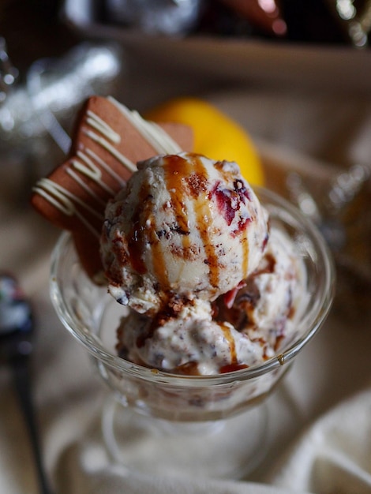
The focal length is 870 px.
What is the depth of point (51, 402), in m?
0.348
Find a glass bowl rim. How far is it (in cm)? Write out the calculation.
Location: (213, 379)
Edge pixels: (76, 336), (334, 289)
Size in pixels = √((334 − 76)² + (336 − 289)²) = 262 px
Physical size ≈ 8.7 cm
Distance from the camera = focal length × physical size ÷ size in pixels = 870 × 8.7 ÷ 262 = 28.9 cm
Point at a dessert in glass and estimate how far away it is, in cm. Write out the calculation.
Location: (191, 311)
Edge pixels: (188, 472), (194, 153)
Size in pixels = √((194 − 188)² + (472 − 153)²) = 319 px
Physical size ≈ 10.5 cm
Distance from the camera = focal length × physical size ÷ size in pixels = 870 × 10.5 ÷ 319 = 28.6 cm
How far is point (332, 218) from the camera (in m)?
0.391
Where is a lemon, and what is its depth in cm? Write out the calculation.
Location: (212, 133)
Edge pixels: (166, 102), (263, 173)
Size in pixels = √((263 − 166)² + (173 − 102)²) = 120 px
Physical size ≈ 5.6 cm
Distance from the camera = focal length × physical size ÷ size in pixels = 870 × 5.6 ÷ 120 = 40.6 cm
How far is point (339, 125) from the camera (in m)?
0.463
